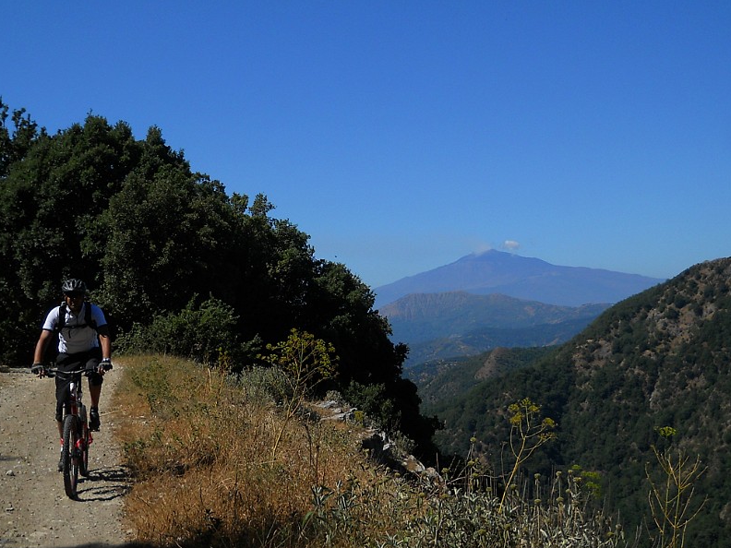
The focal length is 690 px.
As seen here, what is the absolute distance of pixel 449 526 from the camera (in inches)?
169

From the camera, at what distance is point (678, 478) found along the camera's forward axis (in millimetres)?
3638

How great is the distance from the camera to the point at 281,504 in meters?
5.73

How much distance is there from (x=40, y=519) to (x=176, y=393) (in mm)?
3988

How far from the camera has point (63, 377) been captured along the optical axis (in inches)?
275

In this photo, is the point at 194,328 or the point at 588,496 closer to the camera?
the point at 588,496

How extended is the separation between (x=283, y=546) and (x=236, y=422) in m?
2.89

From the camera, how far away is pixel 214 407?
7.98m

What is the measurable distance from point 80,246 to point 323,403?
1509 centimetres

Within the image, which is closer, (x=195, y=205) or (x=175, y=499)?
(x=175, y=499)

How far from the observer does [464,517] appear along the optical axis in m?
4.34

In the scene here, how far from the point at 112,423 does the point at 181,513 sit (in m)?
4.99

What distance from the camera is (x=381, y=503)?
5.16 metres

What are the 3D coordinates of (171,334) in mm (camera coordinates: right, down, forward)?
(-5727, 1782, 20615)

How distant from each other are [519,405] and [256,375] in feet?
25.2

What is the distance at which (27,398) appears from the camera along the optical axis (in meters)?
13.5

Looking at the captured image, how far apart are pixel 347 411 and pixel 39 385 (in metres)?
6.82

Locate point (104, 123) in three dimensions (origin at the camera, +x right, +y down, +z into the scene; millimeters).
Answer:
(-10767, -6232, 28804)

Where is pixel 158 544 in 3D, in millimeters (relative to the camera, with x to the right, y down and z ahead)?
(-1657, 2167, 5621)

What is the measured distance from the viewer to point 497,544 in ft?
13.6

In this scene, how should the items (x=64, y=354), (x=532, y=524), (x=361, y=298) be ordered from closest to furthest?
1. (x=532, y=524)
2. (x=64, y=354)
3. (x=361, y=298)

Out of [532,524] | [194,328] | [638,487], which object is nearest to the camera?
[532,524]

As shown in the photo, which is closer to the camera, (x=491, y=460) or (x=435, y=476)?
(x=491, y=460)
